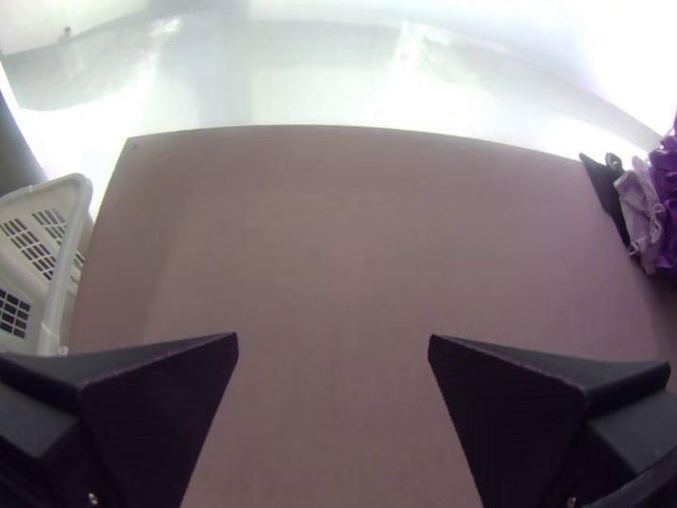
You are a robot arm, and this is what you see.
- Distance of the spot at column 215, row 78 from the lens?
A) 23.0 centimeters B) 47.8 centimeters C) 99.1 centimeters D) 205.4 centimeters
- B) 47.8 centimeters
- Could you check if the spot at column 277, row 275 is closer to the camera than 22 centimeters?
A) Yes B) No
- B) No
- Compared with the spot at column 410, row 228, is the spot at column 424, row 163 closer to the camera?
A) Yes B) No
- B) No
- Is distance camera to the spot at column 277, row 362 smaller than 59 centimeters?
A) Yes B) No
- A) Yes
